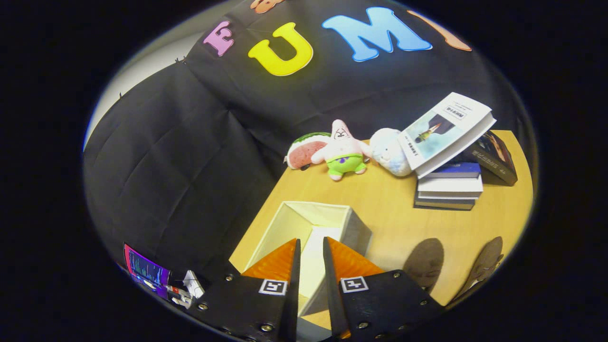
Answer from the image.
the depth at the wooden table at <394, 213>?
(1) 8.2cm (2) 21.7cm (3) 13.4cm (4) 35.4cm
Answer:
4
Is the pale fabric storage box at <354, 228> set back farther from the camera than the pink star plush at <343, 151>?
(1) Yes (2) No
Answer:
2
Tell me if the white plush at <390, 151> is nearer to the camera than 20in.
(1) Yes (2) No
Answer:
1
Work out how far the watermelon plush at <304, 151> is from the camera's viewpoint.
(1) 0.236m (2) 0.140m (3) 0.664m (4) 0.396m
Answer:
3
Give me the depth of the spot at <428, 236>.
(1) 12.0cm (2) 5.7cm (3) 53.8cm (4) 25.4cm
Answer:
4
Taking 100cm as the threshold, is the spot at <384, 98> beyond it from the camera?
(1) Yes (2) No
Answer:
2
